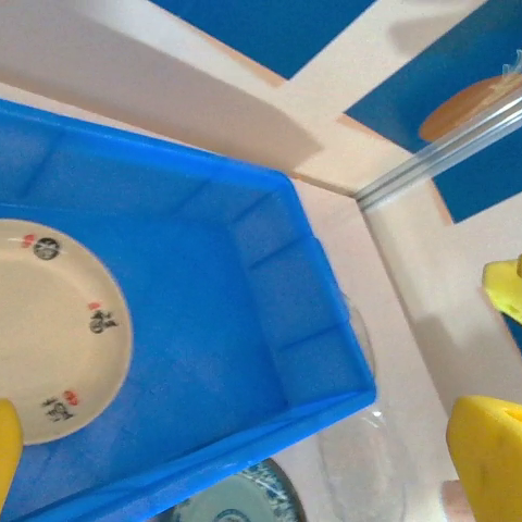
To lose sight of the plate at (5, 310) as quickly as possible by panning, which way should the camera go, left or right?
right
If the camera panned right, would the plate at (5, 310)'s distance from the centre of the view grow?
yes
